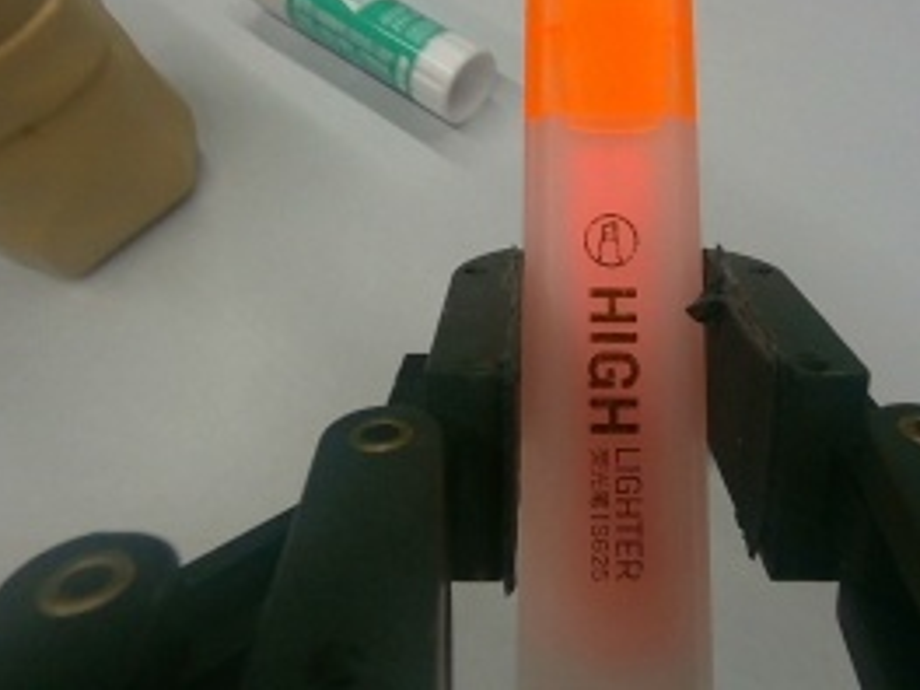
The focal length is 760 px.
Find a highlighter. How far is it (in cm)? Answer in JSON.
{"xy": [610, 166], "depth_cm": 9.1}
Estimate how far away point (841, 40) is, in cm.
25.9
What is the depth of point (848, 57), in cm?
25.5
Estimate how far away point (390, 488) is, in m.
0.063
